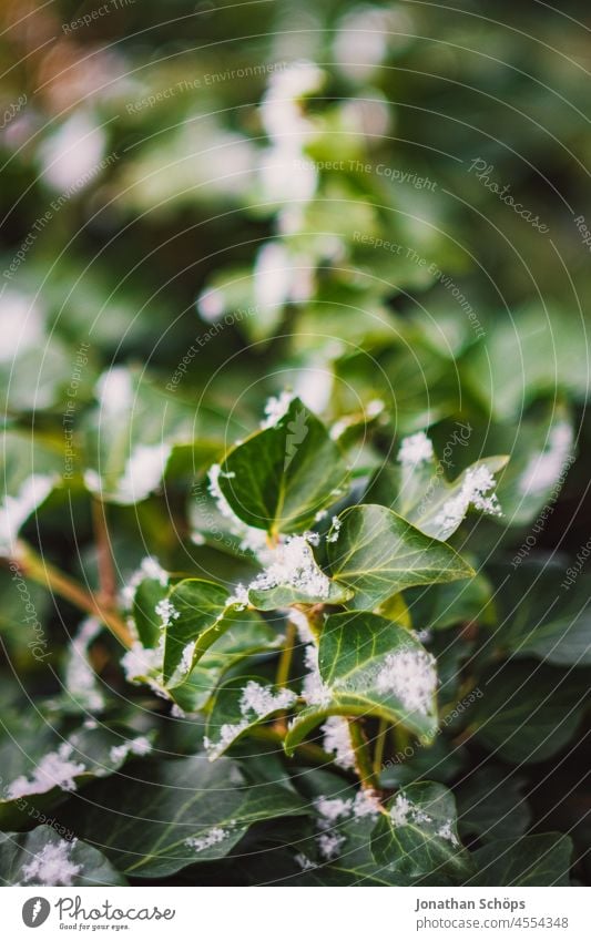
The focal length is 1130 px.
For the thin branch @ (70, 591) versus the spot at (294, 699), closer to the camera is the spot at (294, 699).
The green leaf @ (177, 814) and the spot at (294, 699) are 38 mm apart.
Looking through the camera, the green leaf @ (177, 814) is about 236 mm away.
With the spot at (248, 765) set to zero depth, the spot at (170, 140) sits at 175 mm.
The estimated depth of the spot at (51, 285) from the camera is 405 mm.
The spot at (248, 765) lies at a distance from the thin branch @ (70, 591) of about 77 mm.
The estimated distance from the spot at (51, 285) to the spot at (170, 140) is 69 mm.
